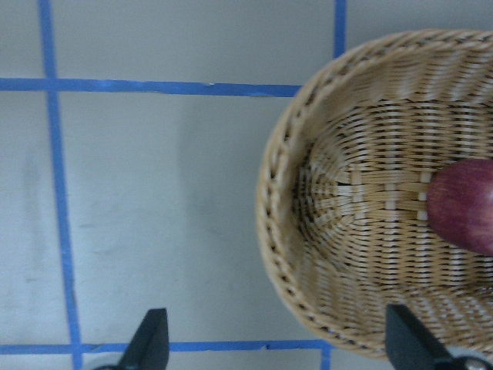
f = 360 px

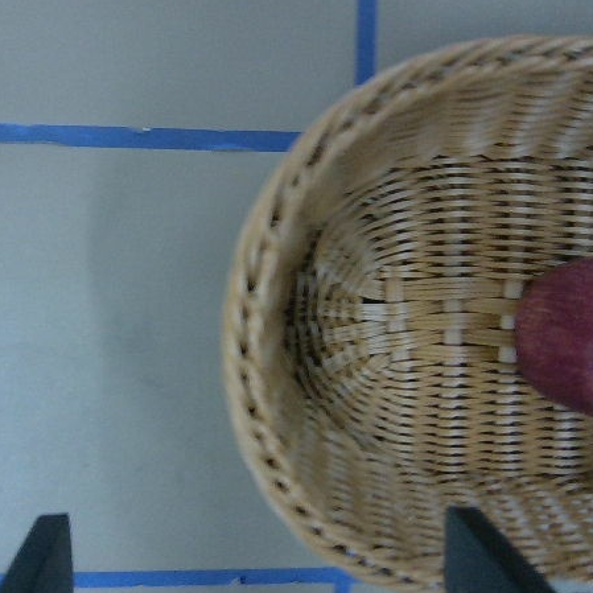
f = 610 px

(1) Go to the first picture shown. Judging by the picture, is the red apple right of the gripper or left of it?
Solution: right
